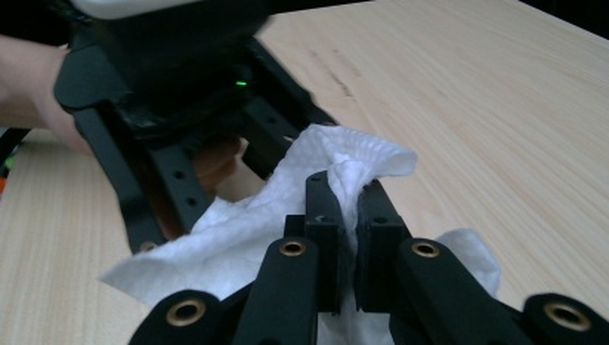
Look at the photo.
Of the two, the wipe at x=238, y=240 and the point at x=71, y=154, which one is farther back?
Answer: The point at x=71, y=154.
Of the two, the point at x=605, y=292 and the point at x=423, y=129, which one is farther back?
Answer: The point at x=423, y=129.
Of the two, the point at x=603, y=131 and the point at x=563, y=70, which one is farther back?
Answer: The point at x=563, y=70.
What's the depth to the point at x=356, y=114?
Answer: 26.8 centimetres.
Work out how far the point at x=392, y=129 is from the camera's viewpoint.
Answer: 25.5 centimetres.
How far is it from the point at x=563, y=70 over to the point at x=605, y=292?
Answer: 24.6 centimetres.
